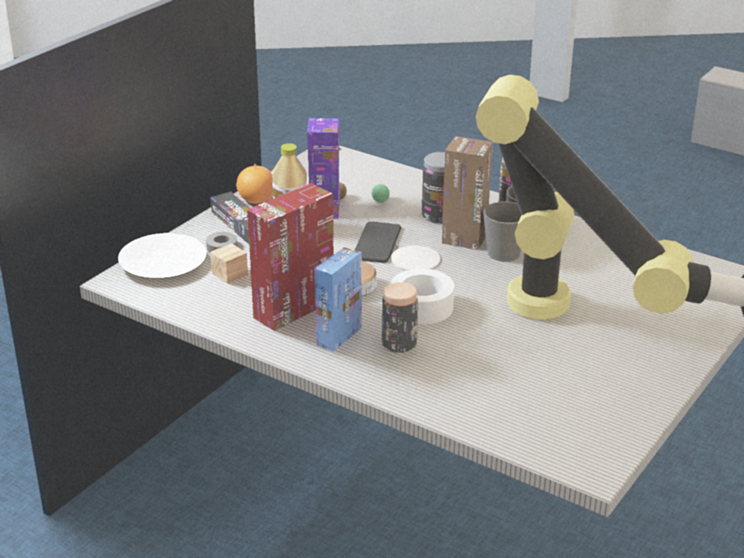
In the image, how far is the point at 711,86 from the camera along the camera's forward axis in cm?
438.0

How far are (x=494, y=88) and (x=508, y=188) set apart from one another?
44.9 centimetres

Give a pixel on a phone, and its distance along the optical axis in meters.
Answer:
[377, 241], 2.524 meters

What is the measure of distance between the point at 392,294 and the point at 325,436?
0.998 meters

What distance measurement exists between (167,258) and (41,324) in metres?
0.349

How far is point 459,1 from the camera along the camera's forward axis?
5277 mm

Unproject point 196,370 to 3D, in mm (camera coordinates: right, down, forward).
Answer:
(-438, 227, 3138)

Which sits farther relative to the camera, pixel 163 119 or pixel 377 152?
pixel 377 152

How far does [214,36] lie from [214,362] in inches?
33.27

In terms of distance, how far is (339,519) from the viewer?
2.822m

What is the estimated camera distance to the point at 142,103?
8.794 feet

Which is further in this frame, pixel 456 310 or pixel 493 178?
pixel 493 178

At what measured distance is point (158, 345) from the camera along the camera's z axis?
2.977 m

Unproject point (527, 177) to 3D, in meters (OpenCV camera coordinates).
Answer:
(0.269, -0.175, 2.182)

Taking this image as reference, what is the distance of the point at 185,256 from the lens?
2.477 meters

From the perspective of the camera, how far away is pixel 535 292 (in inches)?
90.20

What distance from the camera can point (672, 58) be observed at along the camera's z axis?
5.219 m

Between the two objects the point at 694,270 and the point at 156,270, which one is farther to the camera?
the point at 156,270
